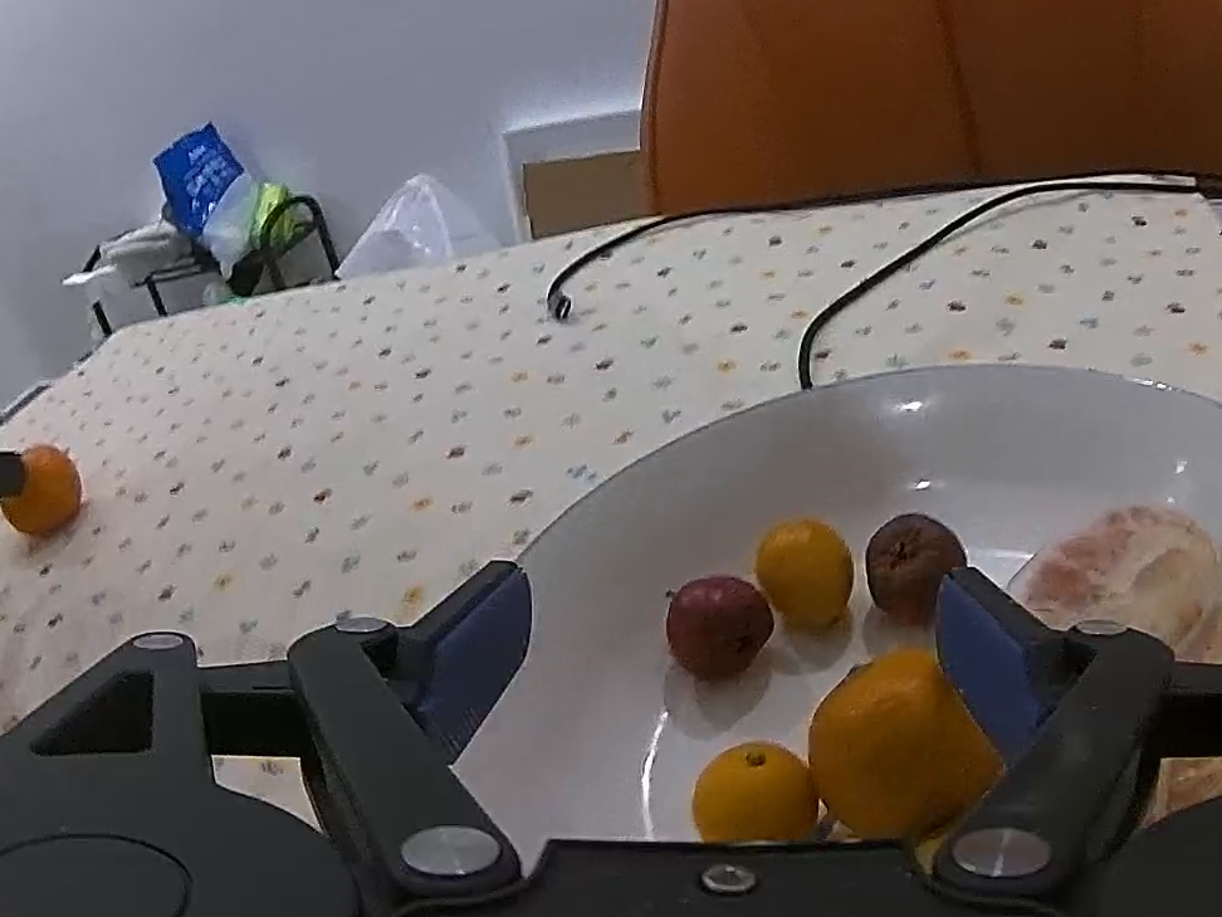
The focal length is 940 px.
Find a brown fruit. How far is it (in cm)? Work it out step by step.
Pixel: (914, 550)
Edge pixels: (882, 608), (937, 521)
Span in the image = sqrt((937 - 882)^2 + (608 - 521)^2) = 103 px
Physical span: about 2.4 cm
Distance from the camera = focal length * physical span / span in the image = 940 * 2.4 / 103 = 21.9 cm
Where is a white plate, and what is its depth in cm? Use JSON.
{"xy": [600, 737], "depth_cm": 19.5}
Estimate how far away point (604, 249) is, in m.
0.486
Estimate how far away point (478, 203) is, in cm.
180.1
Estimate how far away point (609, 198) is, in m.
1.701
